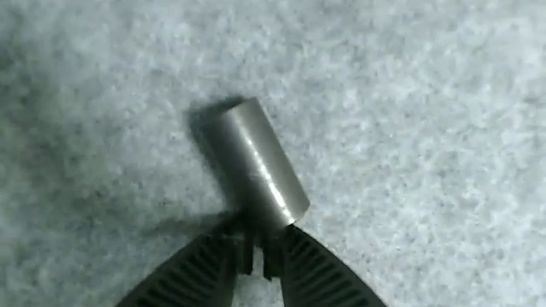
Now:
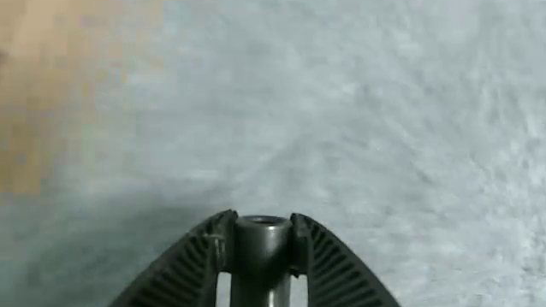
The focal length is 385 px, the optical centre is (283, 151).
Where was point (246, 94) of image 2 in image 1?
out of view
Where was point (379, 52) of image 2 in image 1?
out of view
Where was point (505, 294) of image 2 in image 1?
[496, 144]
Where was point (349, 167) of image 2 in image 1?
out of view
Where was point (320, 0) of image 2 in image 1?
out of view
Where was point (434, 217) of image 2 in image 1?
[377, 39]
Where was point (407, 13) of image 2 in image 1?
out of view
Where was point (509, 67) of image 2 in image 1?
out of view
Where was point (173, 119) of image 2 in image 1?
out of view
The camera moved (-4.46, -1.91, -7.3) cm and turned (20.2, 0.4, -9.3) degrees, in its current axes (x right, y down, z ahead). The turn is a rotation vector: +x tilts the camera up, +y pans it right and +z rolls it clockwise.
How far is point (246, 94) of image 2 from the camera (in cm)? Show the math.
Same point in image 1: out of view, so can't triangulate
Estimated depth ~ 19.1 cm
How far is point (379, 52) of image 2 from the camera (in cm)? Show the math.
Same point in image 1: out of view, so can't triangulate
Estimated depth ~ 19.2 cm
